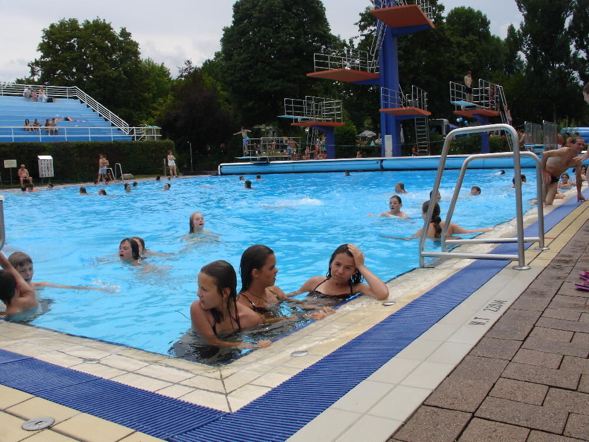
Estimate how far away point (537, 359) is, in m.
2.678
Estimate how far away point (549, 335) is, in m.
3.035
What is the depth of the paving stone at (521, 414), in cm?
210.5
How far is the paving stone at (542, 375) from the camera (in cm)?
246.9
